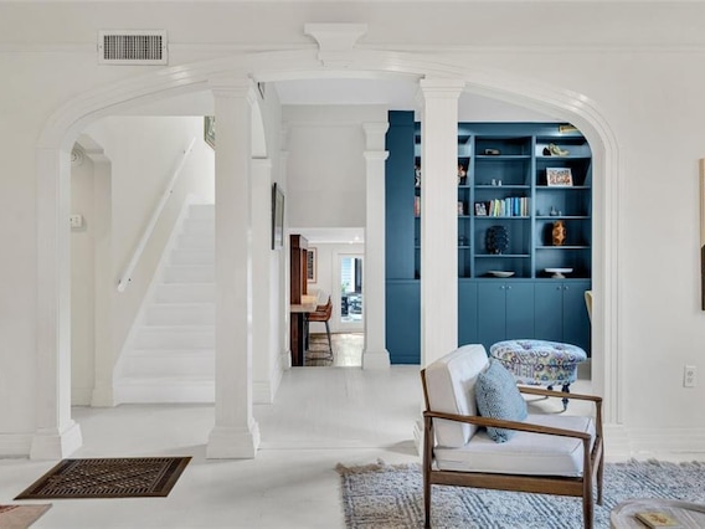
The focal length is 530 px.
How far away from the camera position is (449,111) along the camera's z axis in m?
3.36

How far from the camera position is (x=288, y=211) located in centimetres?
620

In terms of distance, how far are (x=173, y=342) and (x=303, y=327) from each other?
2792 mm

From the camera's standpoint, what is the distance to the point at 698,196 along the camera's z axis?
3425 mm

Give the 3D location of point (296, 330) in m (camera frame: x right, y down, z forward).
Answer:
(-0.77, 0.91, 7.22)

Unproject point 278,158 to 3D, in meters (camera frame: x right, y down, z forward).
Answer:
(-0.80, -1.14, 5.70)

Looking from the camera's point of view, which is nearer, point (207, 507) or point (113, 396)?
point (207, 507)

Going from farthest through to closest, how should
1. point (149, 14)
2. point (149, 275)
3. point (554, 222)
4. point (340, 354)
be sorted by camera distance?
1. point (340, 354)
2. point (554, 222)
3. point (149, 275)
4. point (149, 14)

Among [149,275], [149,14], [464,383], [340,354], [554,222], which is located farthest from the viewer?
[340,354]

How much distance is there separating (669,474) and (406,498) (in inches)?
61.2

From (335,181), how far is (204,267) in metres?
1.80

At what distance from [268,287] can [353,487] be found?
7.34 feet

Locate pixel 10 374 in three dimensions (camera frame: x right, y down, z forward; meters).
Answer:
(-2.17, 0.70, 3.33)

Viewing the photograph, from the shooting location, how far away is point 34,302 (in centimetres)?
332

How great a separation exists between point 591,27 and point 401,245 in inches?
132

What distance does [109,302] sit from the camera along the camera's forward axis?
14.8 ft

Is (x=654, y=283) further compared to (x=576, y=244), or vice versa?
(x=576, y=244)

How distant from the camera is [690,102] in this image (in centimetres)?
343

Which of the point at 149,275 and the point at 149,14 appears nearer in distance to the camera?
the point at 149,14

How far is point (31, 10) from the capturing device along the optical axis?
10.7ft

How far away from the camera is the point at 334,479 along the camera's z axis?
2967 mm

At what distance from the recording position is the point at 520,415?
2.58m

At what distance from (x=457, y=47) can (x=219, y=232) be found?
189cm
